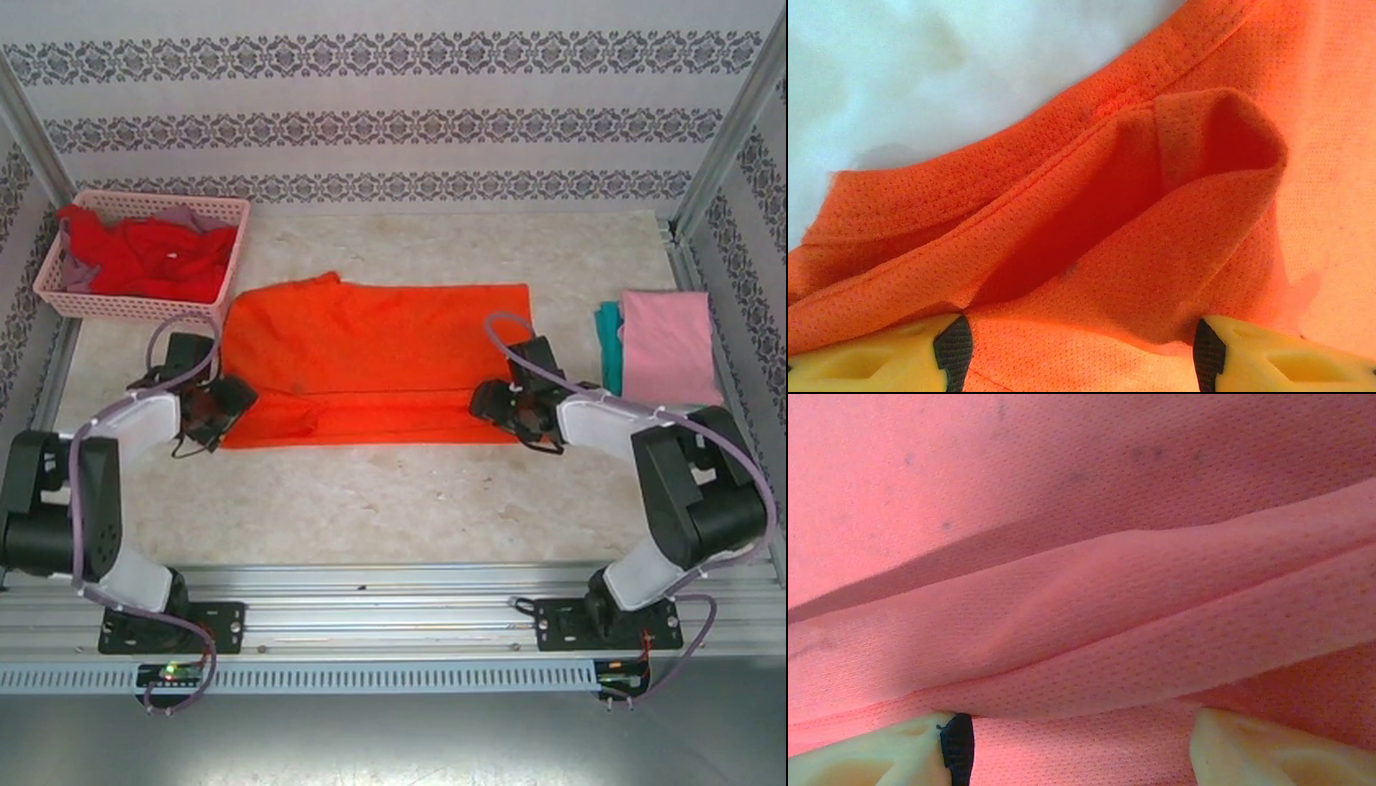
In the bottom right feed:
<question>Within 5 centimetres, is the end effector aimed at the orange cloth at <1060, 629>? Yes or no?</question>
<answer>yes</answer>
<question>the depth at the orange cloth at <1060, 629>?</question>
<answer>9.0 centimetres</answer>
